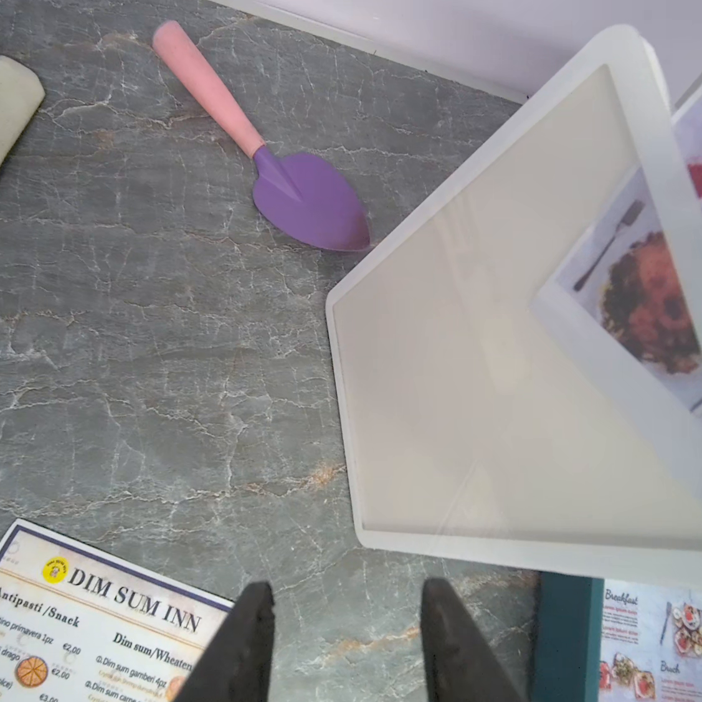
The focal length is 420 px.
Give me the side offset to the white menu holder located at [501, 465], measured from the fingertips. It comes to 7.0 centimeters right.
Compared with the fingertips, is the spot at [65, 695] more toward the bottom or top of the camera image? The spot at [65, 695] is closer to the bottom edge than the fingertips.
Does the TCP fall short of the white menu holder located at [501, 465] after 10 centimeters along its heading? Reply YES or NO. NO
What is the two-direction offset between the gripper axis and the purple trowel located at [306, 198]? Move the gripper 2.5 centimeters left and 5.0 centimeters up.
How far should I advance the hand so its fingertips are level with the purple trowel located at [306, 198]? About 29.1 centimeters along the axis.
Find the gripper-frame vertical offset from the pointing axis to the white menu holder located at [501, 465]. Go 2.8 centimeters down.
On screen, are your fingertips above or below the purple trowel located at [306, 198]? The fingertips appear below the purple trowel located at [306, 198] in the picture.
